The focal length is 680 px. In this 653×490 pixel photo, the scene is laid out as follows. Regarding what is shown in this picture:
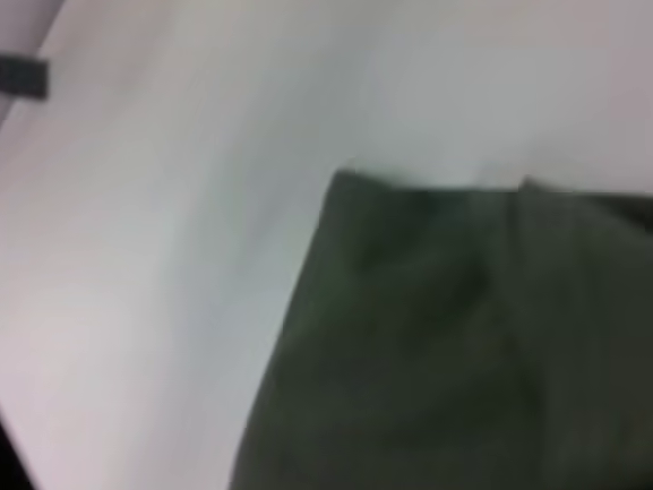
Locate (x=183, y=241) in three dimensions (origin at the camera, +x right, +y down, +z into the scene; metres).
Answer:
(-0.097, -0.002, 0.468)

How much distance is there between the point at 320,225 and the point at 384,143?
56 mm

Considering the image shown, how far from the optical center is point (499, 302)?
0.940 feet

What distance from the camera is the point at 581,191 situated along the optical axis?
294mm

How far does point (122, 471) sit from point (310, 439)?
17.4cm

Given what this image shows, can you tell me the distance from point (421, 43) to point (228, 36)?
0.184 m

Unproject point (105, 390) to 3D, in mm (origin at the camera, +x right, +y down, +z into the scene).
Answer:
(-152, 101, 477)

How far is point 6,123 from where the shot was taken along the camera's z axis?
2.355 feet

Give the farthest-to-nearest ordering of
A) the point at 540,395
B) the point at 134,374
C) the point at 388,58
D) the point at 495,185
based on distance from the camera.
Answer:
1. the point at 134,374
2. the point at 388,58
3. the point at 495,185
4. the point at 540,395

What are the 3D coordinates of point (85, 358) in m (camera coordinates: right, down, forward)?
(-0.176, 0.083, 0.504)

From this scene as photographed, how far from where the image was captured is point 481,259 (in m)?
0.300

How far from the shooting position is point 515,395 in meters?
0.272

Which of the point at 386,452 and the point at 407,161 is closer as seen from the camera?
the point at 386,452

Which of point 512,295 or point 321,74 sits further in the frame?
point 321,74

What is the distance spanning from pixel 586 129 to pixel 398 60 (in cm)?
11.8

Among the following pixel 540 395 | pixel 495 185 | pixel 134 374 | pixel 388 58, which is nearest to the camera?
pixel 540 395

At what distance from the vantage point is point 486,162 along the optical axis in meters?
0.323

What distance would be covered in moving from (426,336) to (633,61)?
0.485 feet

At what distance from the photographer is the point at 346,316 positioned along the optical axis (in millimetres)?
331

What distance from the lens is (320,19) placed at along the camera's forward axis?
43.9 centimetres

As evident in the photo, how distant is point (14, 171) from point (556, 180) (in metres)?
0.549

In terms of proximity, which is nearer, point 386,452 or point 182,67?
point 386,452

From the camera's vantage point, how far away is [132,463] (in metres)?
0.435
